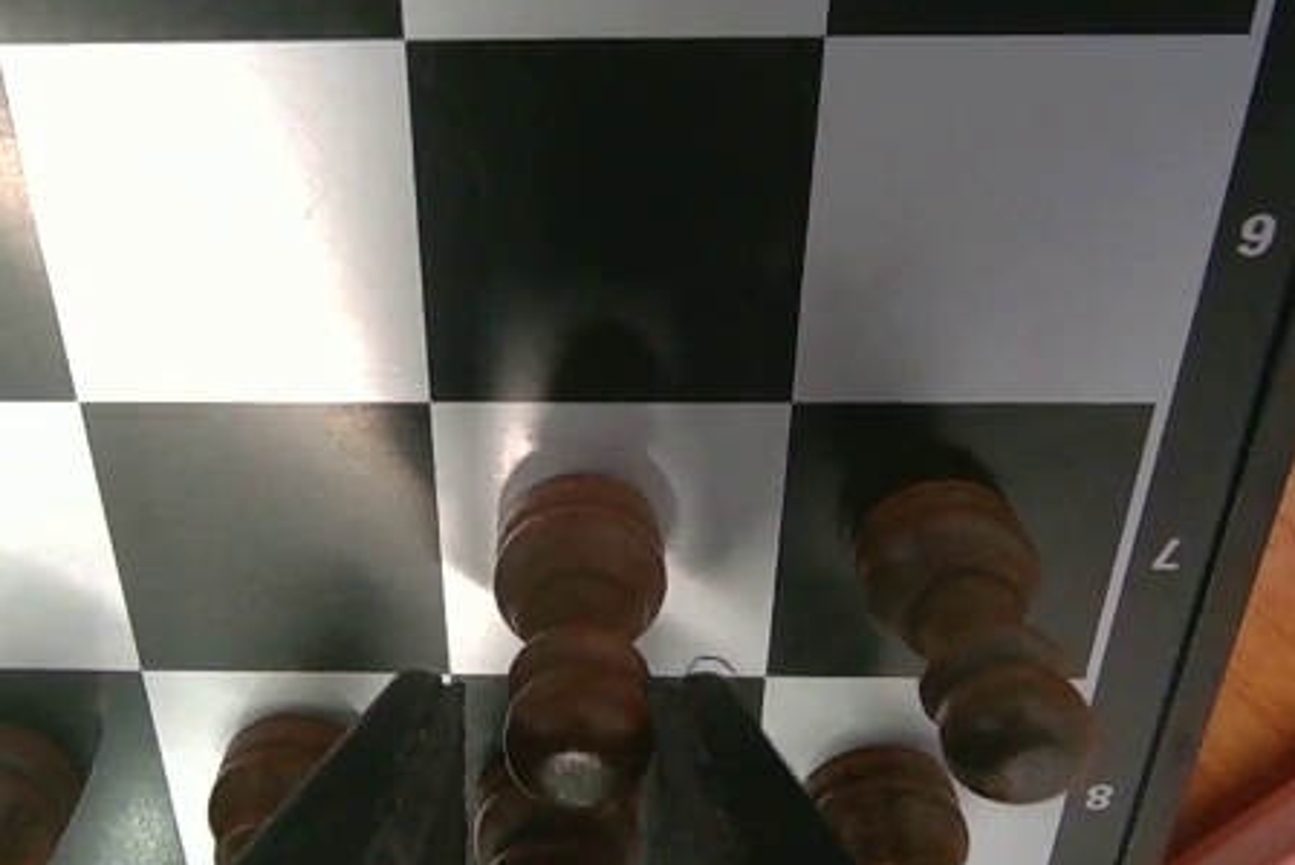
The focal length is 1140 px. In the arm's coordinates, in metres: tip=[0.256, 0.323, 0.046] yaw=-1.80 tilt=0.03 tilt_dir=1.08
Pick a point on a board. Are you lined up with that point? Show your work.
Board: at (250, 105)
Going straight down, the gripper lands at: (569, 735)
Offset right in the picture ≈ -0.026 m
Offset up in the picture ≈ 0.050 m
Picture right, in the arm's axes = (cos(yaw), sin(yaw)) = (cos(-1.80), sin(-1.80)) = (-0.227, -0.974)
Picture up, in the arm's axes = (-sin(yaw), cos(yaw)) = (0.974, -0.227)
Move = offset right × picture right + offset up × picture up = -0.026 × (-0.227, -0.974) + 0.050 × (0.974, -0.227) = (0.055, 0.014) m
New position = tip + move = (0.256, 0.323) + (0.055, 0.014) = (0.311, 0.337) m
Length of the move = √(0.055² + 0.014²) = 0.057 m
Lined up (within 0.02 m)? 0.057 ≥ 0.02, so no
